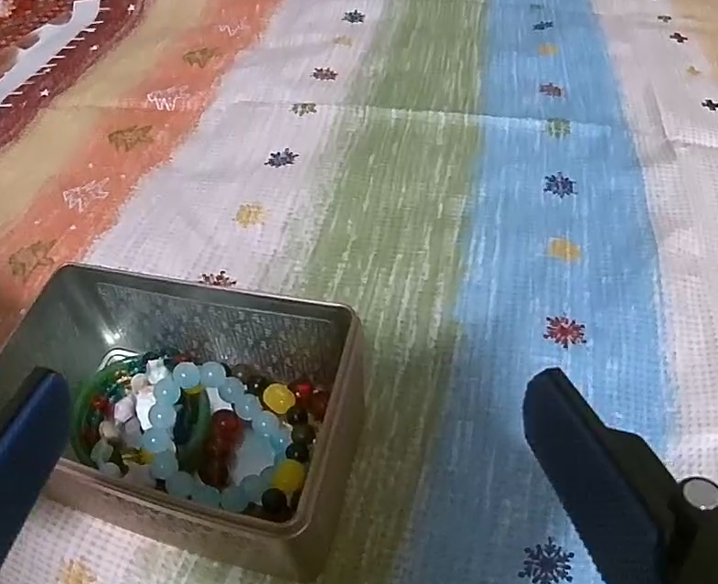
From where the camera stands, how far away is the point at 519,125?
38.7 cm

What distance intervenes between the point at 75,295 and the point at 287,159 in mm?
189

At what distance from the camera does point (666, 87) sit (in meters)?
0.406

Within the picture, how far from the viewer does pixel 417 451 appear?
24.5cm

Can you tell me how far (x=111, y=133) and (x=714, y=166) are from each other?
1.569 ft

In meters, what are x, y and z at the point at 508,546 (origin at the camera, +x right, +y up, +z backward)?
(0.063, -0.106, -0.210)

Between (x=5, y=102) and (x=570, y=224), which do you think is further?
(x=5, y=102)

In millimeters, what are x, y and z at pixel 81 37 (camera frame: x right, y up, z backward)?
(-333, 303, -569)

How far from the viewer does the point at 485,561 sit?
207 millimetres

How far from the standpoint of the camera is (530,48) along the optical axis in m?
0.459

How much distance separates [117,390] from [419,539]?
0.541ft

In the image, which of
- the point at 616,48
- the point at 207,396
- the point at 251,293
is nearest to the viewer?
the point at 251,293

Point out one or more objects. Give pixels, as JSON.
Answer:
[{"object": "pale blue bead bracelet", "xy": [208, 452]}]

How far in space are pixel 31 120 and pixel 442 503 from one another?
0.488 m

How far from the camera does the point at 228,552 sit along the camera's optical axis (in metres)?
0.194

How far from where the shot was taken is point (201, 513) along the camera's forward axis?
6.49 inches

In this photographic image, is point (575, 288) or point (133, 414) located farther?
point (575, 288)

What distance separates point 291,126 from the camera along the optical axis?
16.07 inches
